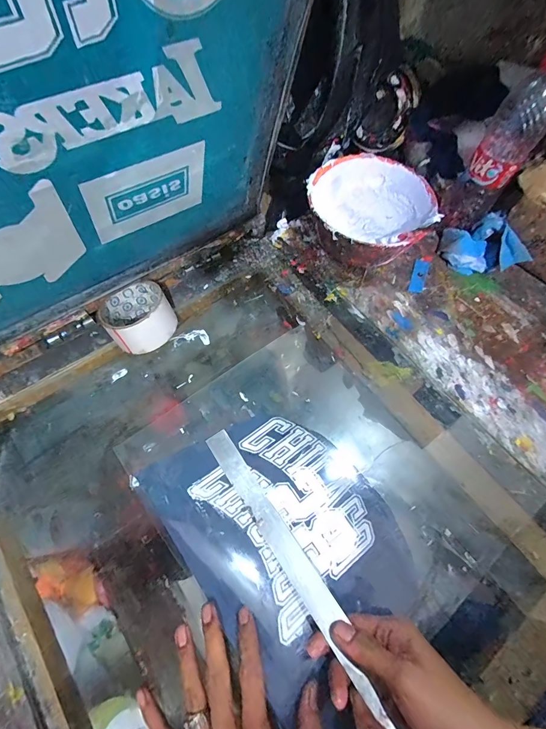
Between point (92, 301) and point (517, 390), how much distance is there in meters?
0.537

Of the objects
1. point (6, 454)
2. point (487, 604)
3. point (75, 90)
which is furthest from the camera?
point (6, 454)

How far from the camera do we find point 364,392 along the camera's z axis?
0.433 m

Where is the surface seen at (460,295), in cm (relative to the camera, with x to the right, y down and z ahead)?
(27.5, -10.1, 50.6)

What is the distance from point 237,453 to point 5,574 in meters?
0.251

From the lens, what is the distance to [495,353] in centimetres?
46.3

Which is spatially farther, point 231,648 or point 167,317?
point 167,317

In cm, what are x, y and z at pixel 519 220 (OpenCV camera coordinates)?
(34.7, -20.3, 48.6)

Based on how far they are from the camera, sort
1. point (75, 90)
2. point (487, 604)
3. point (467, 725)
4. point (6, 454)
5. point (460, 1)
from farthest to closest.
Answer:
point (460, 1)
point (6, 454)
point (487, 604)
point (467, 725)
point (75, 90)

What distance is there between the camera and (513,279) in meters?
0.525

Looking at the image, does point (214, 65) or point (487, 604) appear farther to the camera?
point (487, 604)

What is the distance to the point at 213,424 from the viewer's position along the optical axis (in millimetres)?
405

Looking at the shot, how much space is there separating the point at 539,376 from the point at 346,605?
1.203 ft

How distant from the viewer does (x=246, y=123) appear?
0.312 meters

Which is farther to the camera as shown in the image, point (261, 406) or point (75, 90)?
point (261, 406)

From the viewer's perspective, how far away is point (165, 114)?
0.823 feet

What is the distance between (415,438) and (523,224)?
1.128 feet

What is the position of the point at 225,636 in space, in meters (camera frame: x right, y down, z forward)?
(-0.042, 0.241, 0.305)

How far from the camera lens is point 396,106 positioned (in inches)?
22.75

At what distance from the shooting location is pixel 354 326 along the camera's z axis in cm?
48.0

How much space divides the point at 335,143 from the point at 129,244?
0.359 metres

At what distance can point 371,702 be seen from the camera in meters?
0.271

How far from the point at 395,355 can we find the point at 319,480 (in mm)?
195
